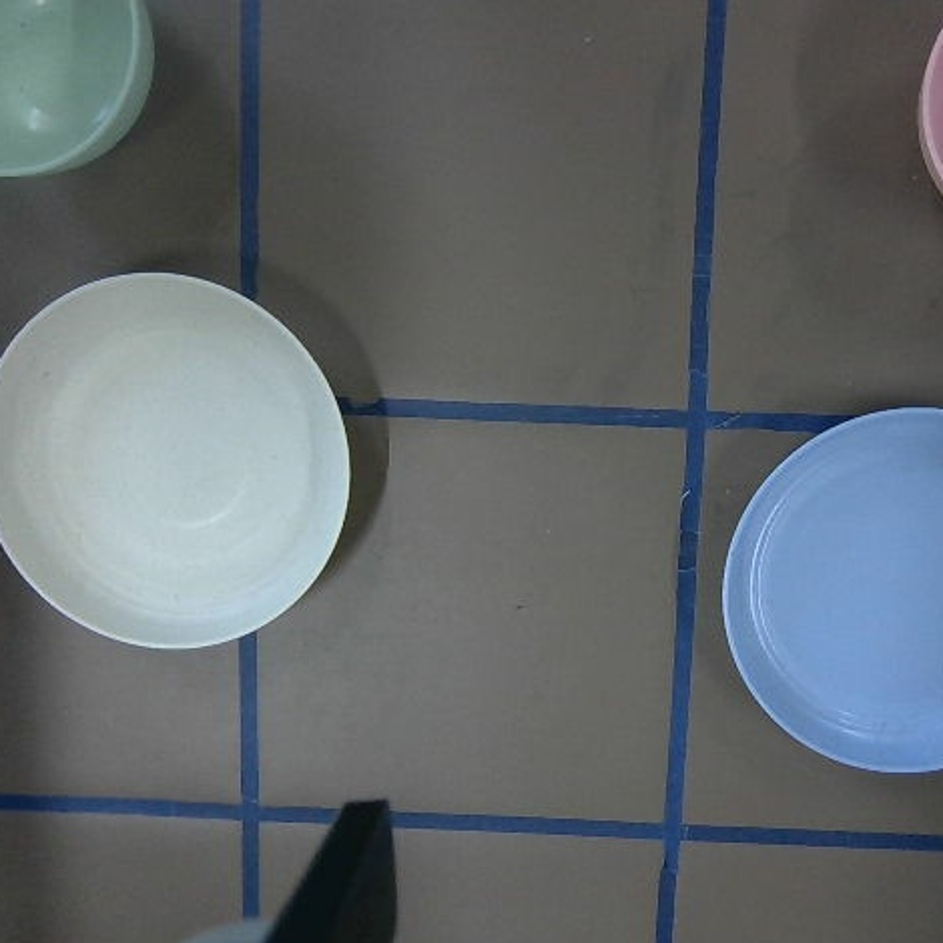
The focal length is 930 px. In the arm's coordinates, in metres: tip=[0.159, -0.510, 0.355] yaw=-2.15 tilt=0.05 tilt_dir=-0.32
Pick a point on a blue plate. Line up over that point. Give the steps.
Blue plate: at (911, 576)
Going straight down, the gripper lands at: (634, 543)
Error right in the picture ≈ 0.155 m
Error up in the picture ≈ -0.021 m
Picture right, in the arm's axes = (cos(yaw), sin(yaw)) = (cos(-2.15), sin(-2.15)) = (-0.547, -0.837)
Picture up, in the arm's axes = (-sin(yaw), cos(yaw)) = (0.837, -0.547)
Move = error right * picture right + error up * picture up = 0.155 * (-0.547, -0.837) + (-0.021) * (0.837, -0.547) = (-0.102, -0.118) m
Goal = tip + move = (0.159, -0.510) + (-0.102, -0.118) = (0.057, -0.628) m
Length of the move = sqrt((-0.102)^2 + (-0.118)^2) = 0.156 m
Already lined up (within 0.02 m)? 0.156 >= 0.02, so no
